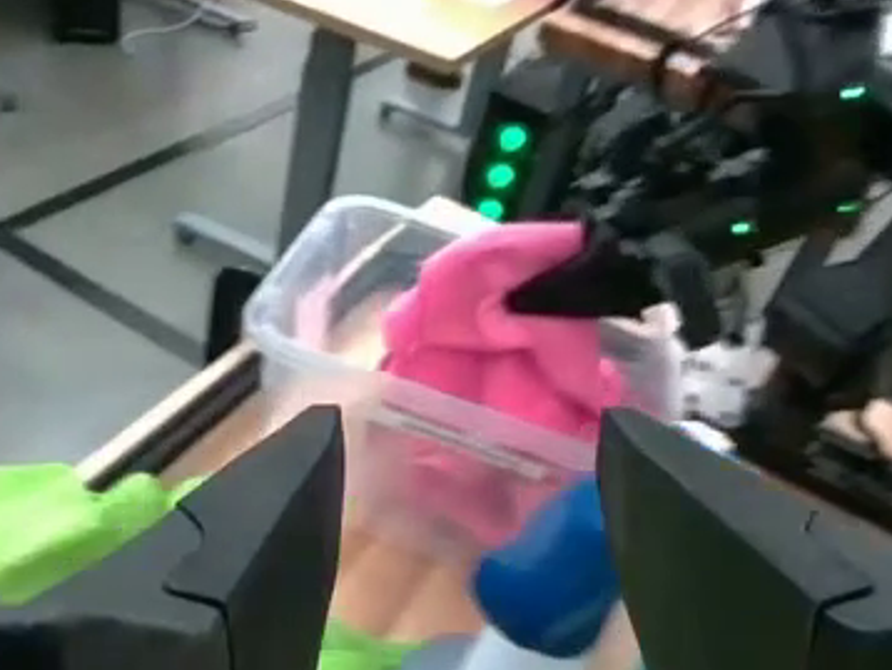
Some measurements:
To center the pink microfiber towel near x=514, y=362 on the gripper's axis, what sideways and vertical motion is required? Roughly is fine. 58 millimetres to the right, 154 millimetres down
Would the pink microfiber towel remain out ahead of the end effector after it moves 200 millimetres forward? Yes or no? yes
